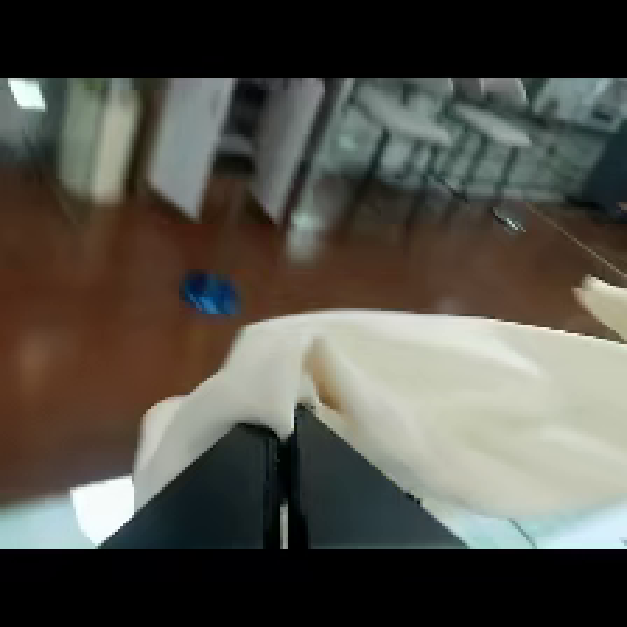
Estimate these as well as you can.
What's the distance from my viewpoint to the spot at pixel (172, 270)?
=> 2187 millimeters.
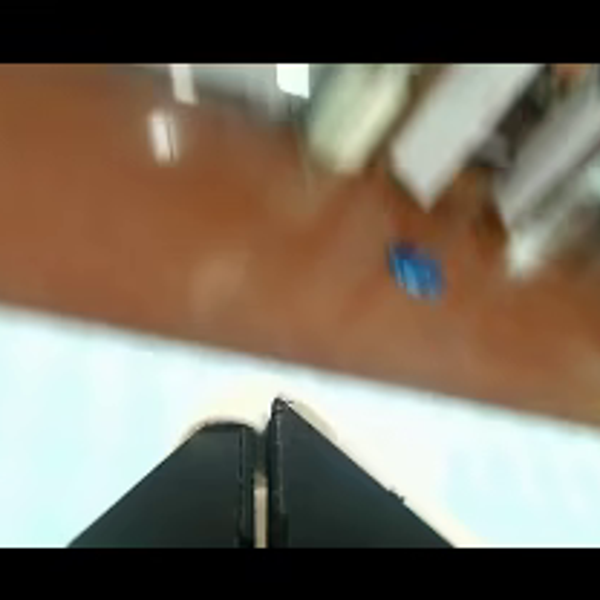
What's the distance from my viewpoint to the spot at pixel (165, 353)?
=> 756 millimeters.
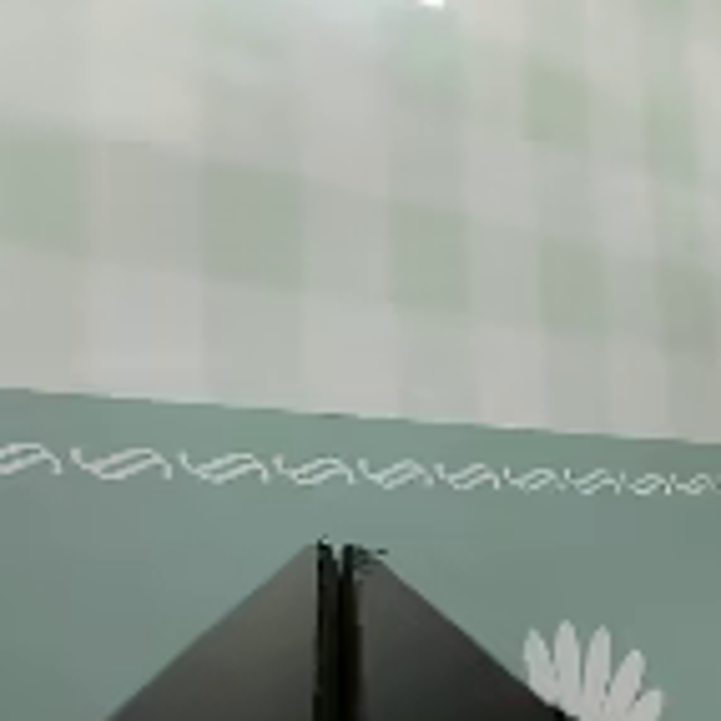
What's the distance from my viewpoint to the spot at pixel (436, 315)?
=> 430 millimeters.
